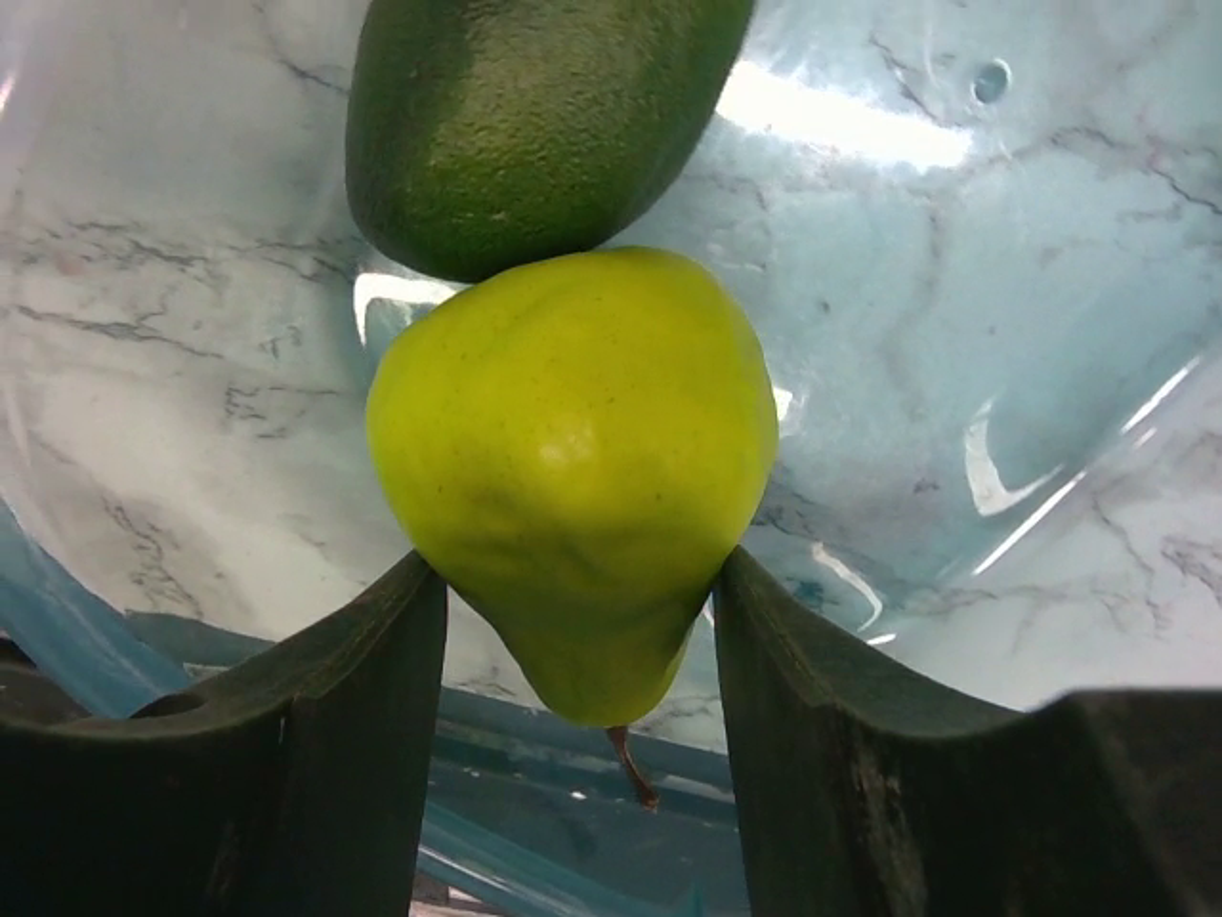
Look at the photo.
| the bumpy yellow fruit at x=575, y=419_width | 6 centimeters |
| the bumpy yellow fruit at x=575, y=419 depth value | 10 centimeters |
